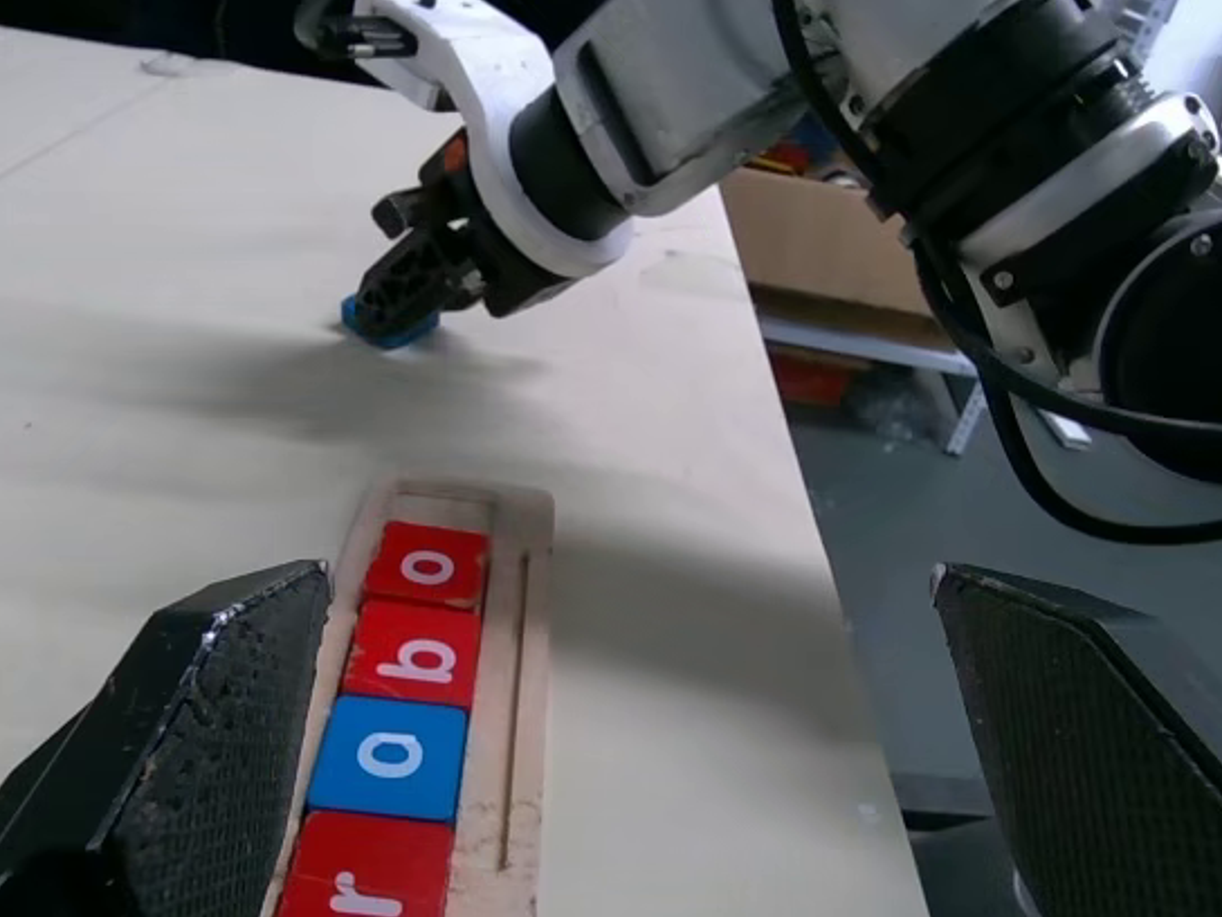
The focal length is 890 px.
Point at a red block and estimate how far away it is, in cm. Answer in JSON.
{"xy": [365, 895], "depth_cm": 18.1}
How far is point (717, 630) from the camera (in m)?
0.273
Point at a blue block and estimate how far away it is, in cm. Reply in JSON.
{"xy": [389, 756], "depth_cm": 20.7}
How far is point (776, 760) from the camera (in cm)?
23.8
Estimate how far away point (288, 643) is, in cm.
8.9
